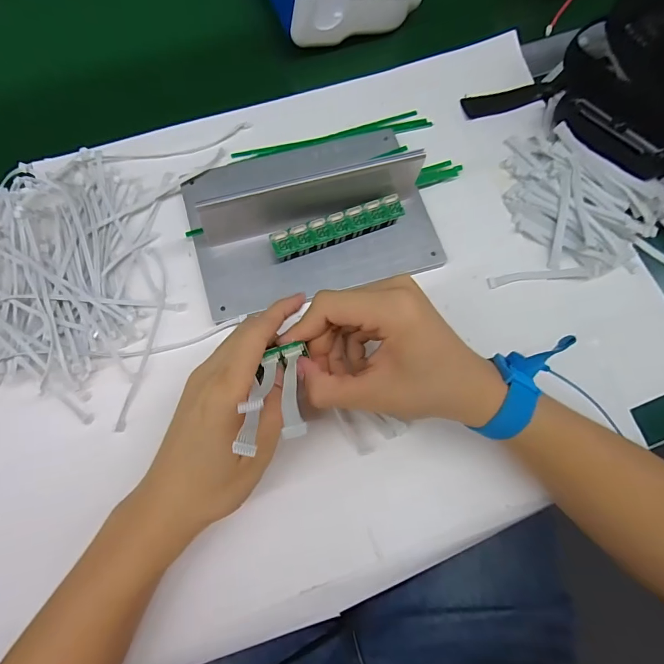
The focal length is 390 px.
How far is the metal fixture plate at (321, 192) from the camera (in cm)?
32.2
